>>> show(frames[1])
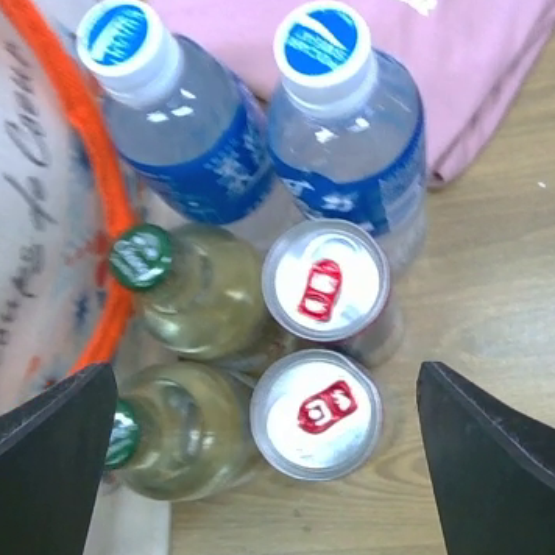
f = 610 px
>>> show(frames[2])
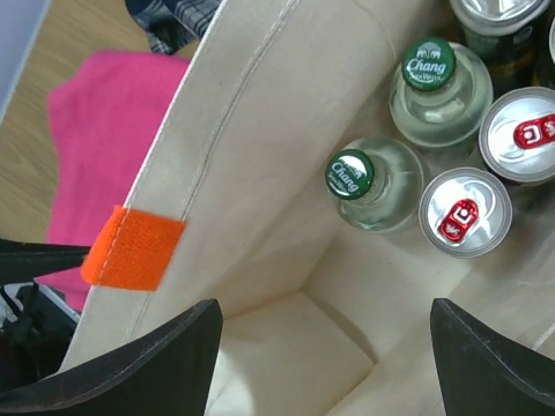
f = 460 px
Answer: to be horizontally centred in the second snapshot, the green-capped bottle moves left.
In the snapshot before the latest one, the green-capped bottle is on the left.
